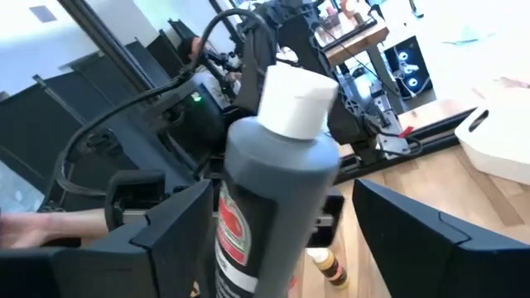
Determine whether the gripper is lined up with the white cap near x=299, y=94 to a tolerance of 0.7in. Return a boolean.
False
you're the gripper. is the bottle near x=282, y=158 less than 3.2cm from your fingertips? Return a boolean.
True
